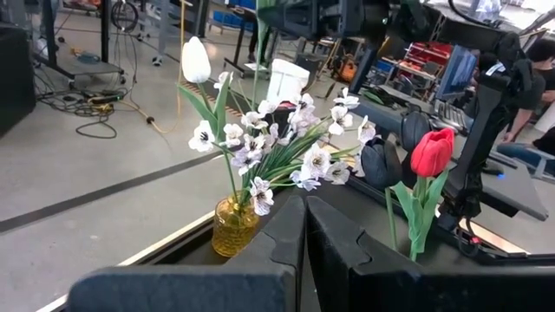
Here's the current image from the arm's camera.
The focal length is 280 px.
- the red tulip near (432, 152) overall length: 0.05 metres.
- the white tulip near (195, 61) len: 0.05 metres.
- the dark tulip near (380, 161) actual length: 0.05 metres.
- required jaw opening for the red tulip near (432, 152): 0.03 metres.
- deeper object, the yellow vase vs the dark tulip near (380, 161): The yellow vase.
- width of the dark tulip near (380, 161): 0.03 metres.
